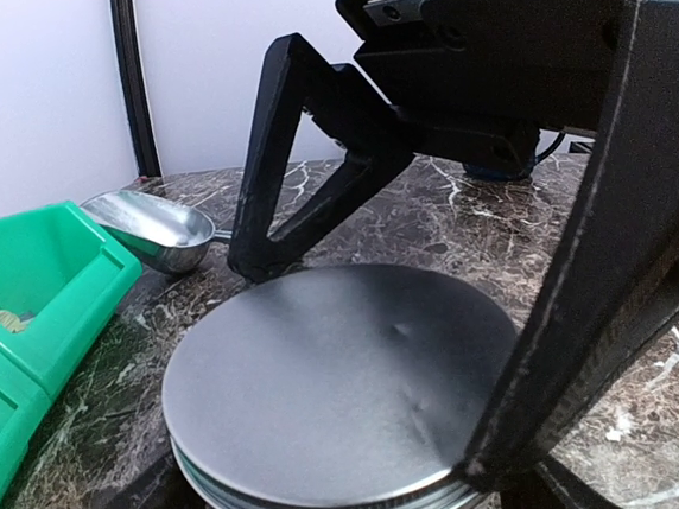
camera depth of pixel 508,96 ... 10cm
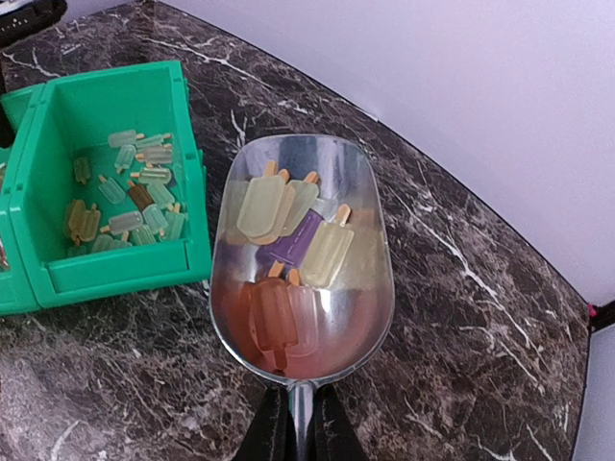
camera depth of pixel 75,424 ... 18cm
